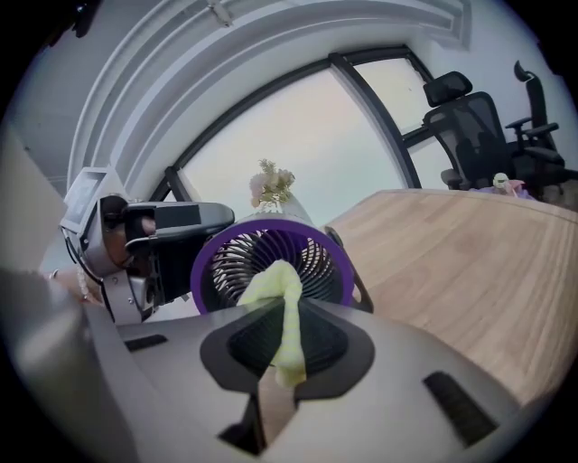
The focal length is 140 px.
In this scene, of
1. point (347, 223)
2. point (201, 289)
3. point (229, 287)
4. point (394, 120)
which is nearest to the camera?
point (201, 289)

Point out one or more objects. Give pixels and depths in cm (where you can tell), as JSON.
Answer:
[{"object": "soft yellow cloth", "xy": [288, 281], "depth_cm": 10.9}, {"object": "small round purple fan", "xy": [316, 255]}]

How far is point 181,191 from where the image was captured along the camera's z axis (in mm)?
993

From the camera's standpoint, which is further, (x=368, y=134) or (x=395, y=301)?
(x=368, y=134)

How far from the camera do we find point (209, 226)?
0.119 m

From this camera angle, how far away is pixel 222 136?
36.30 inches

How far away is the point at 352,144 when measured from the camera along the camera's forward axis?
85.4 centimetres

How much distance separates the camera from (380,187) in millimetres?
915

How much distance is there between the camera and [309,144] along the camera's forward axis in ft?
2.924

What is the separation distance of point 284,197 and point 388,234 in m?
0.316

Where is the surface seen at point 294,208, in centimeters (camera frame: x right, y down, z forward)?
(1.0, -7.6, 43.4)

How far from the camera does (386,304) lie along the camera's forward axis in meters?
0.142

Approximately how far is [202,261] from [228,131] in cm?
125.1

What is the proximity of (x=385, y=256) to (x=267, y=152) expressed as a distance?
1.026 metres

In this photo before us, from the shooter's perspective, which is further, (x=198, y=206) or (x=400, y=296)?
(x=400, y=296)

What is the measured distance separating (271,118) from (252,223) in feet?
3.777

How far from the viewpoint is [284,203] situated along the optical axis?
1.437 feet

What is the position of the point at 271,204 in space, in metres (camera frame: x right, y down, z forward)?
(-0.074, -0.099, 0.488)
